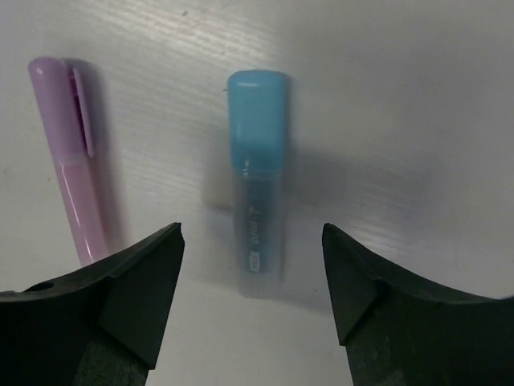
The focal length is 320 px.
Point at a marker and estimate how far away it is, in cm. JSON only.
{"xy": [56, 80], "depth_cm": 13.0}
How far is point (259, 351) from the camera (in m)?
0.204
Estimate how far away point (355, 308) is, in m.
0.093
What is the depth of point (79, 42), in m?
0.139
